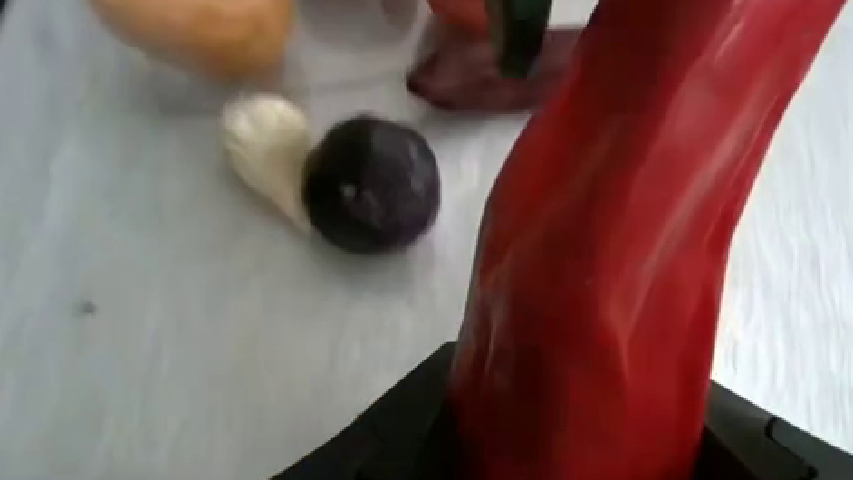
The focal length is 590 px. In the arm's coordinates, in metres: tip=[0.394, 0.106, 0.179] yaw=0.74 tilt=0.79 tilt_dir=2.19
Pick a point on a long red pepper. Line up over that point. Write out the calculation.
Long red pepper: pixel (602, 285)
Spot straight below the gripper: (547, 370)
Error right in the picture ≈ -0.004 m
Error up in the picture ≈ -0.003 m
Picture right, in the arm's axes = (cos(yaw), sin(yaw)) = (cos(0.74), sin(0.74)) = (0.738, 0.674)
Picture up, in the arm's axes = (-sin(yaw), cos(yaw)) = (-0.674, 0.738)
Move = error right × picture right + error up × picture up = -0.004 × (0.738, 0.674) + (-0.003) × (-0.674, 0.738) = (-0.001, -0.005) m
Target = tip + move = (0.394, 0.106) + (-0.001, -0.005) = (0.393, 0.101) m
Distance to move = √((-0.001)² + (-0.005)²) = 0.005 m
Lined up to begin with (within 0.02 m)? 0.005 < 0.02, so yes
